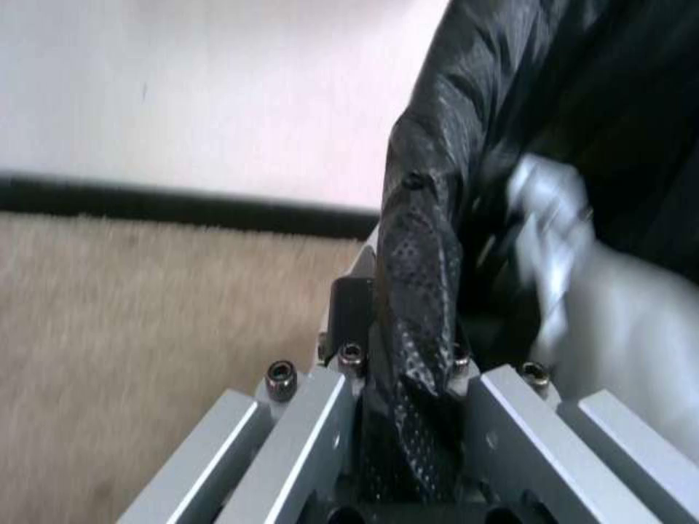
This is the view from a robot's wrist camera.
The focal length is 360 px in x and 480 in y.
<question>How far from the camera would you say the spot at (239, 207) is?
a. 189.1 cm
b. 104.4 cm
c. 57.6 cm</question>
<answer>c</answer>
<question>How far from the camera would you say the spot at (181, 118) is?
a. 90.1 cm
b. 167.8 cm
c. 48.4 cm
d. 312.5 cm</question>
<answer>c</answer>
<question>How far from the camera would you say the spot at (149, 73) is?
a. 30.8 cm
b. 44.5 cm
c. 14.8 cm
d. 21.4 cm</question>
<answer>b</answer>
<question>How far from the camera would you say the spot at (62, 33) is?
a. 87.7 cm
b. 40.6 cm</question>
<answer>b</answer>
<question>How far from the camera would you say the spot at (228, 297) is?
a. 24.2 cm
b. 52.3 cm</question>
<answer>b</answer>
<question>How far from the camera would you say the spot at (62, 150) is?
a. 168.1 cm
b. 89.7 cm
c. 47.9 cm</question>
<answer>c</answer>
